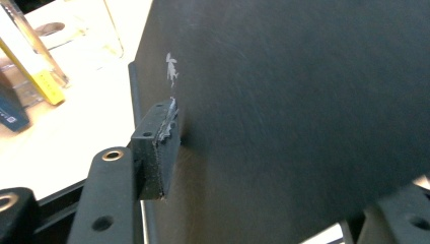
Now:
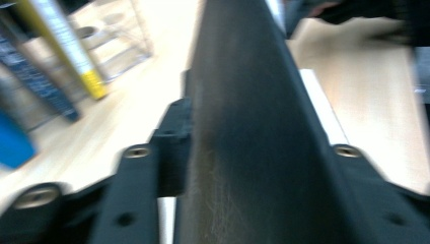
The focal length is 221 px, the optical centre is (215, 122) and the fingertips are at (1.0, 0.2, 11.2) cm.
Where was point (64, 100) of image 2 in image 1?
[5, 105]
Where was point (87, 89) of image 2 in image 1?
[43, 93]
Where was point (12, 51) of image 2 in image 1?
out of view
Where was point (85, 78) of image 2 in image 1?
[41, 80]
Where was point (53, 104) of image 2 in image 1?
out of view
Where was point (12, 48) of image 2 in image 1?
out of view
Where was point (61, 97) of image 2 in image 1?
[4, 101]
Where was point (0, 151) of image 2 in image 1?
out of view
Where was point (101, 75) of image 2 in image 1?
[63, 77]
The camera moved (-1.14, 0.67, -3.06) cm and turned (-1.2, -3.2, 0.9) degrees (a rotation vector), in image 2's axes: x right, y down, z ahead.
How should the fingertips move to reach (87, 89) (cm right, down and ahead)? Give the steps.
Same point in image 1: (43, 93)
Lens distortion: small
Corrected for the turn = (43, 93) rotated by (1.2, 3.2, -0.9) degrees = (61, 92)
Disparity in x = 61 - 87 = -26 px
Pixels from centre = 61 - 215 = -154 px
Depth = (focal length × move right - pixels from centre × move ahead) / disparity = (221 × (-1.14) - (-154) × (-3.06)) / (-26) = (-251.94 - 471.24) / (-26) = -723.18 / (-26) = 27.8 cm
Right of the camera = (x - centre x) × depth / focal length = (87 - 215) × 27.8 / 221 = -16.1 cm
Down from the camera = (y - centre y) × depth / focal length = (89 - 122) × 27.8 / 221 = -4.2 cm
Offset = (right, down, depth) - fingertips = (-16.1, -4.2, 27.8) - (1.0, 0.2, 11.2) = (-17.1, -4.4, 16.6) cm
Between the fingers? no
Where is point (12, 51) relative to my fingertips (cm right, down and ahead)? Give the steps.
Same point in image 1: out of view, so can't triangulate
Depth by eye ≈ 18.8 cm
Right of the camera = (x - centre x) × depth / focal length = (12 - 215) × 18.8 / 221 = -17.3 cm
Down from the camera = (y - centre y) × depth / focal length = (51 - 122) × 18.8 / 221 = -6.0 cm
Offset = (right, down, depth) - fingertips = (-17.3, -6.0, 18.8) - (1.0, 0.2, 11.2) = (-18.3, -6.2, 7.6) cm
Between the fingers? no
